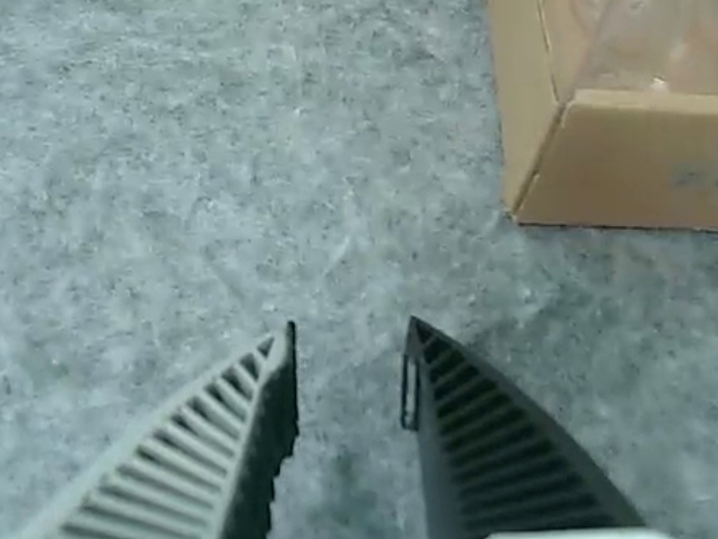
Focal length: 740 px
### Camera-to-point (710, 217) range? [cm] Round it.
17

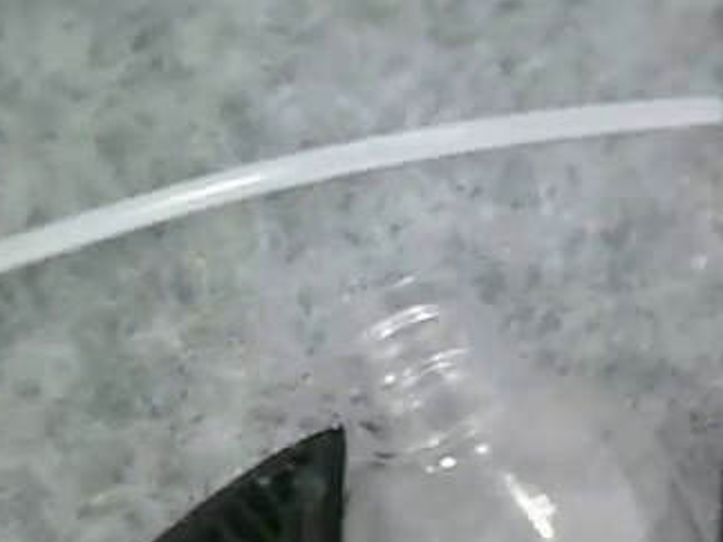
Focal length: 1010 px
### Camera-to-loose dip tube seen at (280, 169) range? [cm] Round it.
12

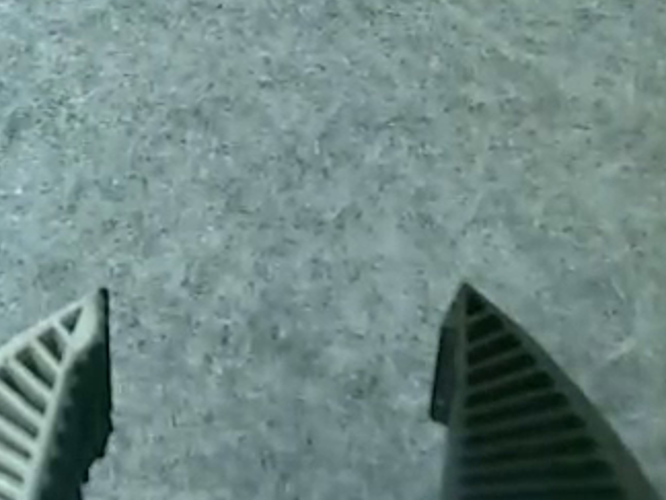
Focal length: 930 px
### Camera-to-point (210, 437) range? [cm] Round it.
17

